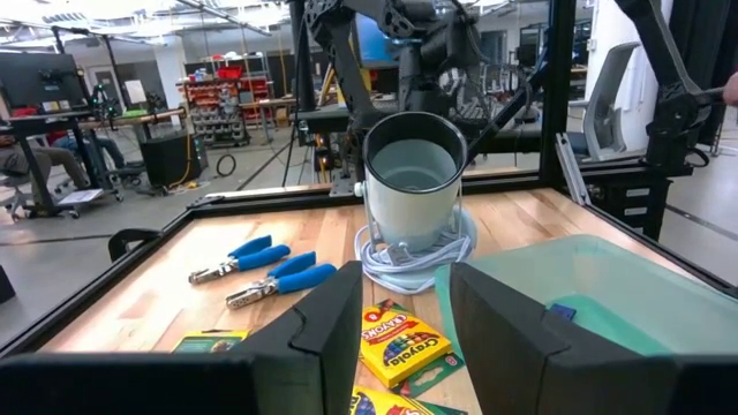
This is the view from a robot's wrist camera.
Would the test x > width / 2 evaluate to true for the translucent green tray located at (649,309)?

Yes.

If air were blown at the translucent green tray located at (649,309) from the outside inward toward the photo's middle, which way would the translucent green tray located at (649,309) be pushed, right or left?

Left.

